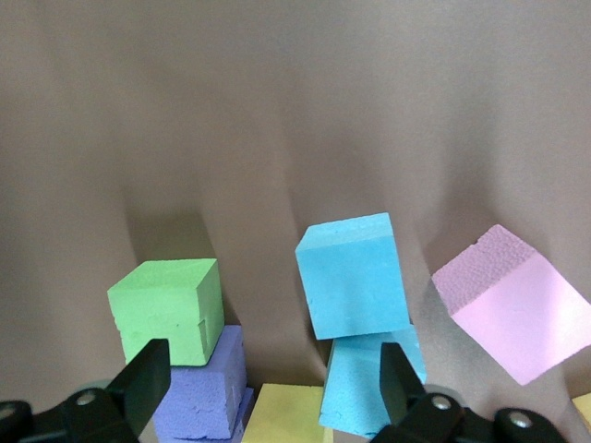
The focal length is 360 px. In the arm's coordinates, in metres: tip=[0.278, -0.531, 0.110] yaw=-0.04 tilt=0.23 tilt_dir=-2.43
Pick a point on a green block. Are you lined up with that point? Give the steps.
Green block: at (169, 299)
Spot straight below the gripper: (310, 269)
Gap right in the image ≈ -0.086 m
Gap up in the image ≈ -0.002 m
Image right, in the arm's axes = (cos(yaw), sin(yaw)) = (cos(-0.04), sin(-0.04)) = (0.999, -0.040)
Image up, in the arm's axes = (-sin(yaw), cos(yaw)) = (0.040, 0.999)
Move = gap right × image right + gap up × image up = -0.086 × (0.999, -0.040) + (-0.002) × (0.040, 0.999) = (-0.086, 0.001) m
Goal = tip + move = (0.278, -0.531) + (-0.086, 0.001) = (0.192, -0.530) m
Length of the move = √((-0.086)² + 0.001²) = 0.086 m
Lined up (within 0.02 m)? 0.086 ≥ 0.02, so no
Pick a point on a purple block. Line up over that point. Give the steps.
Purple block: at (198, 410)
Spot straight below the gripper: (310, 269)
Gap right in the image ≈ -0.074 m
Gap up in the image ≈ -0.090 m
Image right, in the arm's axes = (cos(yaw), sin(yaw)) = (cos(-0.04), sin(-0.04)) = (0.999, -0.040)
Image up, in the arm's axes = (-sin(yaw), cos(yaw)) = (0.040, 0.999)
Move = gap right × image right + gap up × image up = -0.074 × (0.999, -0.040) + (-0.090) × (0.040, 0.999) = (-0.078, -0.087) m
Goal = tip + move = (0.278, -0.531) + (-0.078, -0.087) = (0.200, -0.618) m
Length of the move = √((-0.078)² + (-0.087)²) = 0.117 m
Lined up before moving (within 0.02 m)? 0.117 ≥ 0.02, so no
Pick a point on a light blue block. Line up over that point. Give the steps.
Light blue block: at (354, 410)
Spot straight below the gripper: (310, 269)
Gap right in the image ≈ 0.036 m
Gap up in the image ≈ -0.076 m
Image right, in the arm's axes = (cos(yaw), sin(yaw)) = (cos(-0.04), sin(-0.04)) = (0.999, -0.040)
Image up, in the arm's axes = (-sin(yaw), cos(yaw)) = (0.040, 0.999)
Move = gap right × image right + gap up × image up = 0.036 × (0.999, -0.040) + (-0.076) × (0.040, 0.999) = (0.033, -0.077) m
Goal = tip + move = (0.278, -0.531) + (0.033, -0.077) = (0.311, -0.608) m
Length of the move = √(0.033² + (-0.077)²) = 0.084 m
Lined up before moving (within 0.02 m)? 0.084 ≥ 0.02, so no
